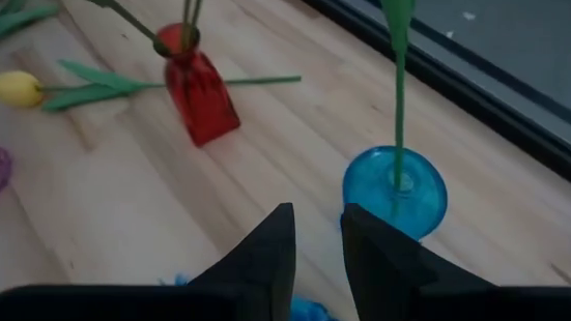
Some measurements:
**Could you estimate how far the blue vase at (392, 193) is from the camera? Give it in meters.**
approx. 0.213 meters

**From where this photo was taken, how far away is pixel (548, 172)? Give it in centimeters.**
approx. 30.8 centimeters

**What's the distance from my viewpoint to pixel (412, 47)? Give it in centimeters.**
approx. 36.8 centimeters

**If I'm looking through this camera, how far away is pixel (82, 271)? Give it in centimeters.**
approx. 28.3 centimeters

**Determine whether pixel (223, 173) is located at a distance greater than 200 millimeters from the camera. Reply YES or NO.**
YES

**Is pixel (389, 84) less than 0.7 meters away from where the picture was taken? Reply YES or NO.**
YES

